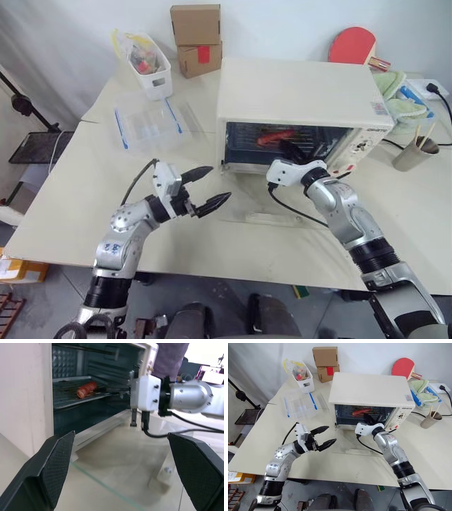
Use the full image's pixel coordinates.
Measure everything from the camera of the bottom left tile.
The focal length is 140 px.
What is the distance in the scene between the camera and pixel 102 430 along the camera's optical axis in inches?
10.22

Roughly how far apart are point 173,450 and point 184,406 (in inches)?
6.41

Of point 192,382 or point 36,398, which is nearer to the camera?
point 36,398

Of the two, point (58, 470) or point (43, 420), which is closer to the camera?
point (58, 470)

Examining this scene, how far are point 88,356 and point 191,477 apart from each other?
0.442 meters

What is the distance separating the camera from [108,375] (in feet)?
1.378

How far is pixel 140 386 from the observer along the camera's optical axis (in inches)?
7.90

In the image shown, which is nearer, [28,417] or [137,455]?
[28,417]

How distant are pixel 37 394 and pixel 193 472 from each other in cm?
15.7

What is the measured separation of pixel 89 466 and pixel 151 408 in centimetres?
13.2

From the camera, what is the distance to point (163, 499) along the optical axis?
18.7 centimetres

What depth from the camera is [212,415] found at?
23.3cm

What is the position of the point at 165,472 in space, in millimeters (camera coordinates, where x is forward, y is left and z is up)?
(226, -89, -75)

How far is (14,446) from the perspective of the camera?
224 mm

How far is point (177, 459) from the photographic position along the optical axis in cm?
8.7

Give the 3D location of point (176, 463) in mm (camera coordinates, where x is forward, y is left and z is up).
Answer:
(87, -41, -23)

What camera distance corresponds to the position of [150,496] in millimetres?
187
